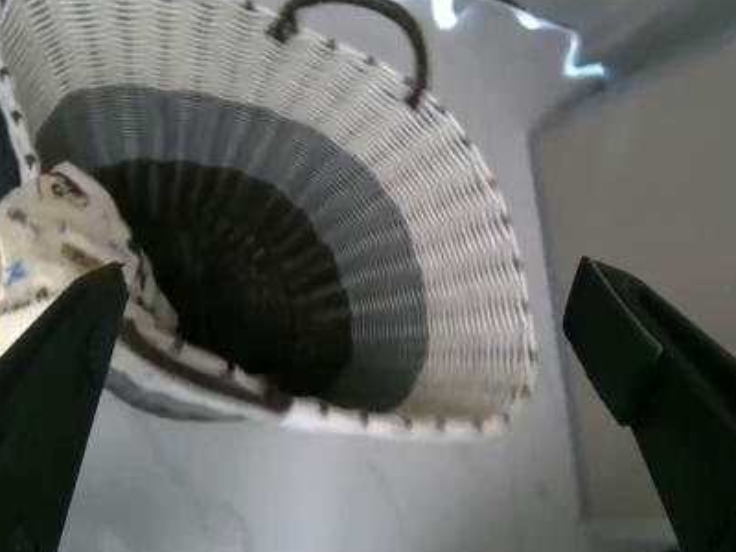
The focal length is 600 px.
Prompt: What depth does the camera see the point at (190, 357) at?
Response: Roughly 14.5 inches from the viewpoint.

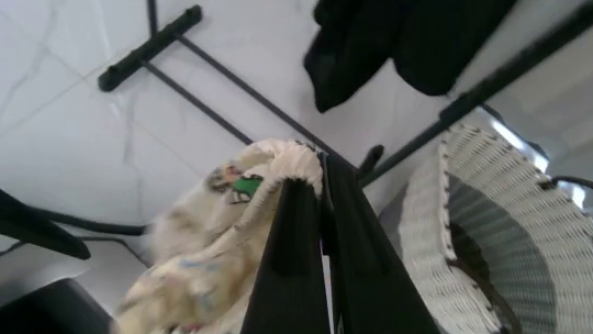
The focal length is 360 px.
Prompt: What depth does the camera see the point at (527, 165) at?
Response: Roughly 27.0 inches from the viewpoint.

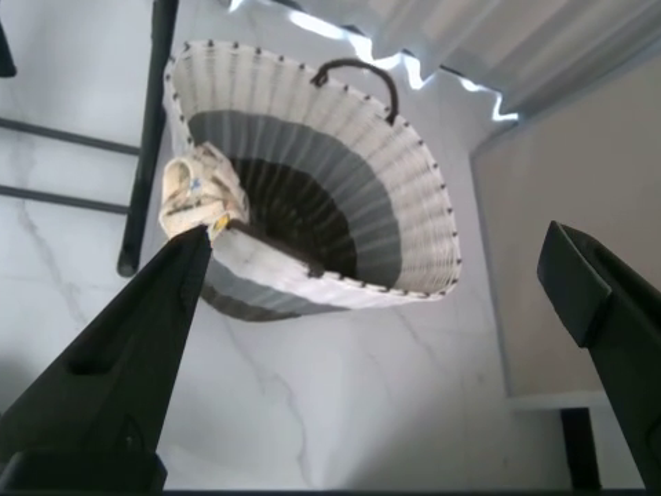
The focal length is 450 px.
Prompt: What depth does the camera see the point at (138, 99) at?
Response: Roughly 40.8 inches from the viewpoint.

